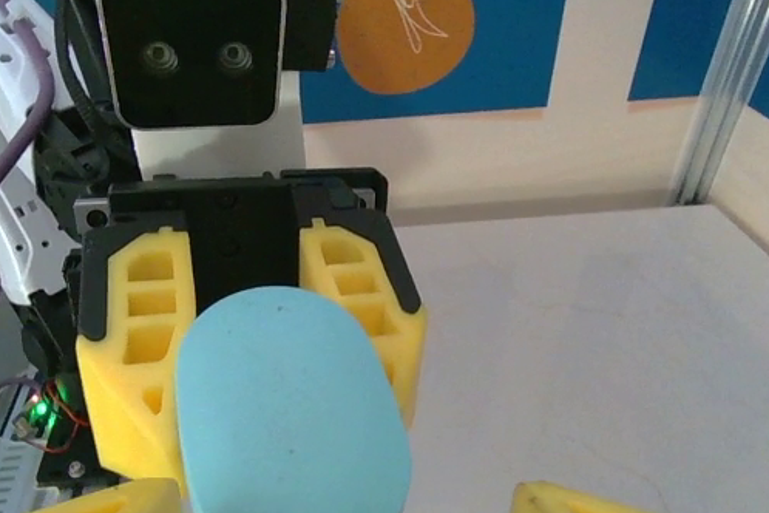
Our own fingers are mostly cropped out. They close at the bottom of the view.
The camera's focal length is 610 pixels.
**Before approaching the light-blue smooth oval plastic case at x=295, y=445, how far must I move horizontally and vertically to be lined up? Give it in centimeters.**
Left 0.8 cm; up 0.7 cm

**How far ahead, along the approach direction, is the light-blue smooth oval plastic case at x=295, y=445 from the gripper fingers? Give it in centimeters.**
0.6 cm

